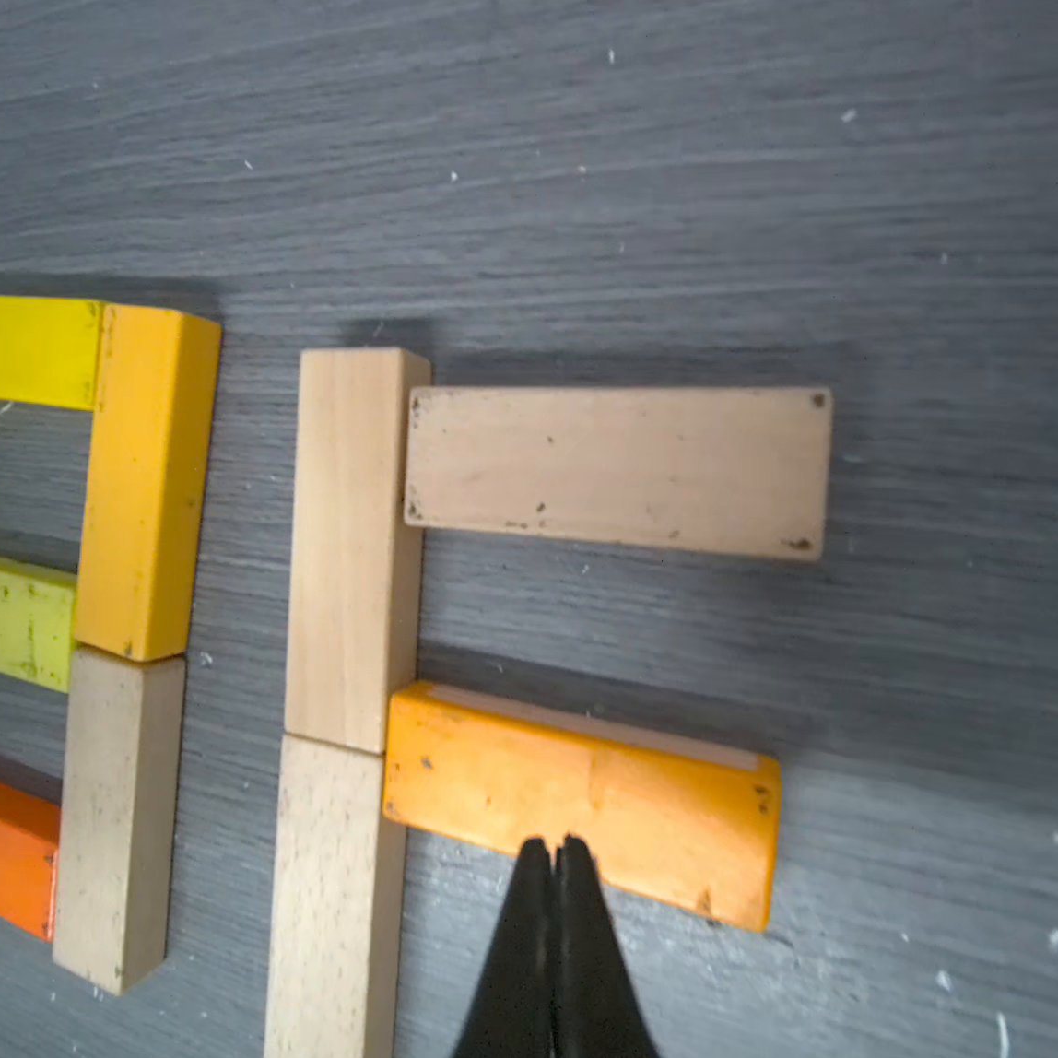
(1) Which is nearer to us in this shot, the yellow plank at pixel (x=160, y=349) or the orange block at pixel (x=499, y=771)?
1) the yellow plank
2) the orange block
Solution: 2
(2) I want to know how far the orange block at pixel (x=499, y=771) is from the yellow plank at pixel (x=160, y=349).
Solution: 5 inches
(3) Does the yellow plank at pixel (x=160, y=349) stretch wider than 2.3 inches?
1) No
2) Yes
Solution: 1
